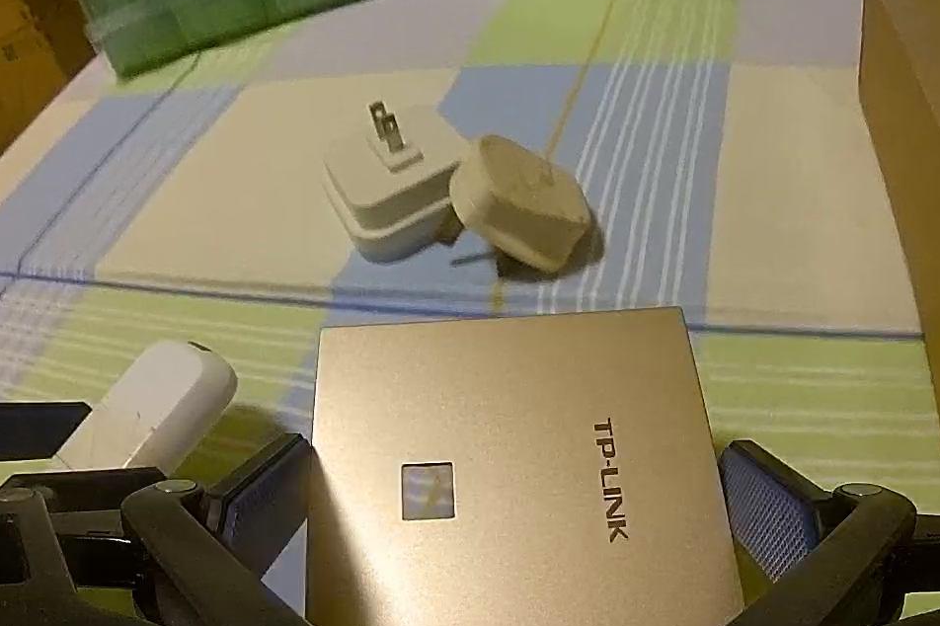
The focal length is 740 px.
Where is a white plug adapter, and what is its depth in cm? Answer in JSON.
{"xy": [384, 175], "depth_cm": 29.6}
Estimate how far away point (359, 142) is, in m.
0.315
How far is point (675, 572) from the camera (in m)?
0.123
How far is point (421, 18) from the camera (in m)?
0.459
